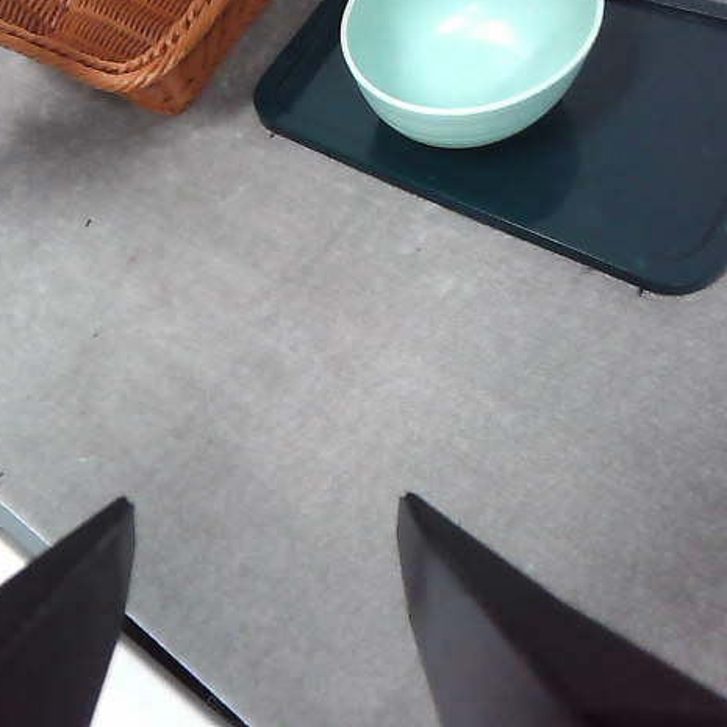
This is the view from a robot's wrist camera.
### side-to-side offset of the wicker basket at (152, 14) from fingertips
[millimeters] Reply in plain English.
I need to move sideways to line up with the wicker basket at (152, 14), and the move is 75 mm to the left.

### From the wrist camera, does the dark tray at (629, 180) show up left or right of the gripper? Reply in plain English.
To grasp the dark tray at (629, 180), the jaws have to slide right.

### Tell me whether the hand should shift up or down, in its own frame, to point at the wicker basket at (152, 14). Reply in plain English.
To aim directly at the wicker basket at (152, 14), the end effector must shift, in its own frame, up.

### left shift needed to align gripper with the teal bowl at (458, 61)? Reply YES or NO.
NO.

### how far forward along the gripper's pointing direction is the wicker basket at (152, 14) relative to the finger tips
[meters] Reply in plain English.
In the pointing direction, the distance still to close between the jaws and the wicker basket at (152, 14) is 0.421 m.

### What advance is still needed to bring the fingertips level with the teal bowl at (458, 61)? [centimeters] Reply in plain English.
The forward offset of the teal bowl at (458, 61) from the gripper's fingertips along the gripper's axis is 31.6 cm.

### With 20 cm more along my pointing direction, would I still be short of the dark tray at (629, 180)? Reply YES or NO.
YES.

